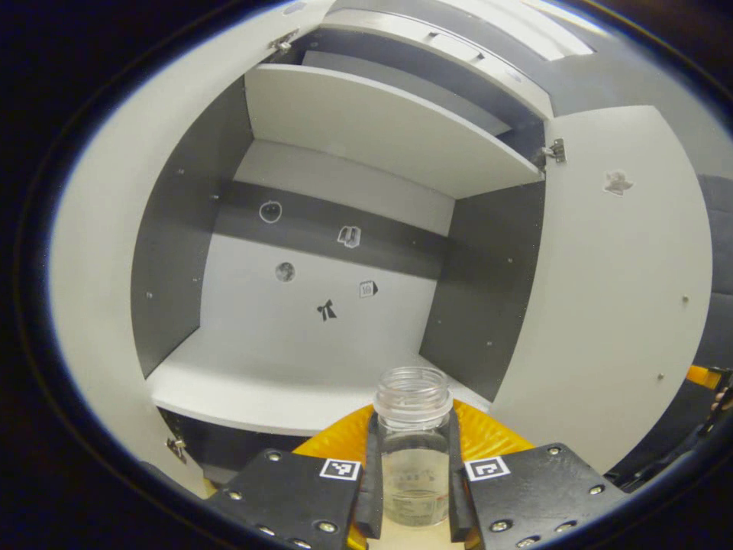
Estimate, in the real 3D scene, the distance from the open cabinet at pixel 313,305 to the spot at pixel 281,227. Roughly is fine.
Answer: 7 inches
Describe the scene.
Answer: A gripper with black and yellow parts holds a clear jar in front of an open cabinet with white and dark grey surfaces. The cabinet's doors are swung open, and a few small stickers decorate its back panel. The view is rounded and dark at the edges, as if through a fisheye lens.
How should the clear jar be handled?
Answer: Grip it gently around the body and keep it upright, since it has no lid on.
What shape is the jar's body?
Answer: Roughly cylindrical
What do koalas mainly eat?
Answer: Eucalyptus leaves
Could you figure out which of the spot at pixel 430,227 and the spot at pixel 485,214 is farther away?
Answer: the spot at pixel 430,227
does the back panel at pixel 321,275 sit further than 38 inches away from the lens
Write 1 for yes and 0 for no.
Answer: 0
